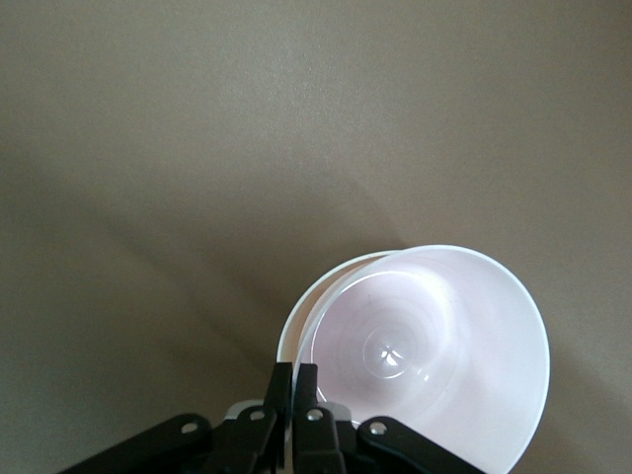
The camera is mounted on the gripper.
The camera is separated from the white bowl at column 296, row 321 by 20 cm.
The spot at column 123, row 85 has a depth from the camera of 20 cm.
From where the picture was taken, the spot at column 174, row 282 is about 22 cm away.
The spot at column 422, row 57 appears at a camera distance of 21 cm.
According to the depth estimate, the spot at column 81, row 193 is 21 cm from the camera.
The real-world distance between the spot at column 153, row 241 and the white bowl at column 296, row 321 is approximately 9 cm.
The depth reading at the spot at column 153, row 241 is 22 cm.
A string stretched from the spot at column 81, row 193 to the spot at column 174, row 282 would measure 7 cm.
